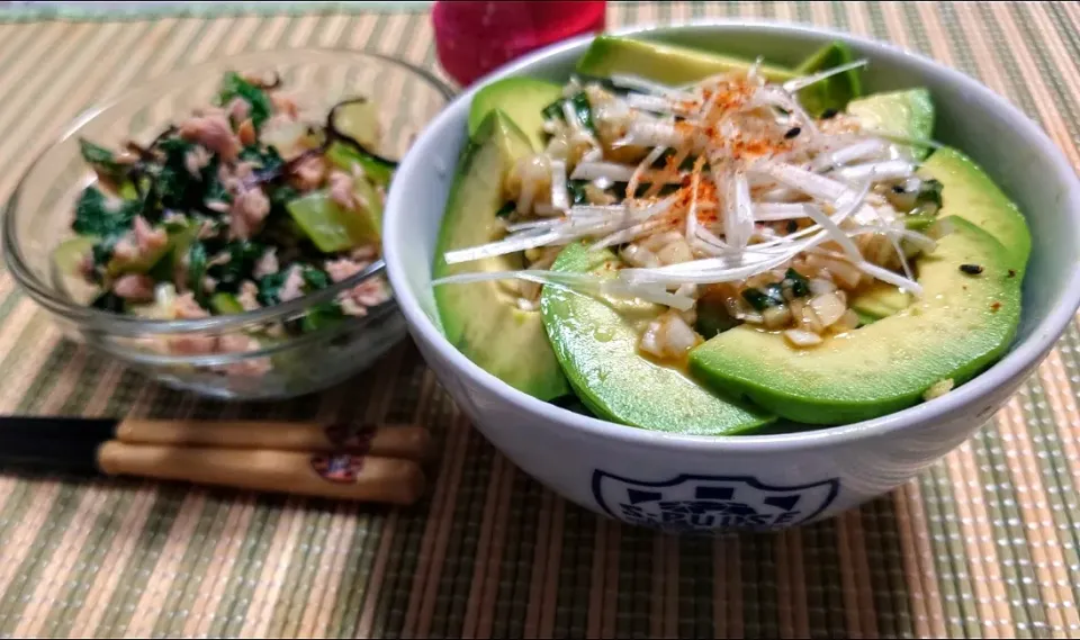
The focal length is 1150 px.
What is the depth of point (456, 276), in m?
0.264
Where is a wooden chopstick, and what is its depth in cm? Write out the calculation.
Location: (270, 469)
Edge pixels: (97, 456), (423, 483)
Size in pixels = √((423 - 97)² + (483 - 456)²) = 327 px
Real size ≈ 8.6 cm
Distance = focal length · real size / size in pixels = 1150 · 8.6 / 327 = 30.2 cm
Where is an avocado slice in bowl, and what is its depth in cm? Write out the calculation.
Location: (883, 344)
Edge pixels: (717, 389), (1018, 288)
Size in pixels = √((1018 - 717)² + (389 - 288)²) = 317 px
Real size ≈ 6.4 cm
Distance = focal length · real size / size in pixels = 1150 · 6.4 / 317 = 23.2 cm
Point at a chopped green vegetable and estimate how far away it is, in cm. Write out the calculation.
Location: (332, 223)
Edge pixels: (287, 205), (377, 241)
Size in pixels = √((377 - 287)² + (241 - 205)²) = 97 px
Real size ≈ 2.9 cm
Distance = focal length · real size / size in pixels = 1150 · 2.9 / 97 = 34.4 cm
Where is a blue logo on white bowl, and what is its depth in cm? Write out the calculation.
Location: (710, 501)
Edge pixels: (593, 496), (829, 503)
Size in pixels = √((829 - 593)² + (503 - 496)²) = 236 px
Real size ≈ 4.8 cm
Distance = focal length · real size / size in pixels = 1150 · 4.8 / 236 = 23.4 cm
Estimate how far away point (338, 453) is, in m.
0.304
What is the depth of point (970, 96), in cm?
28.0
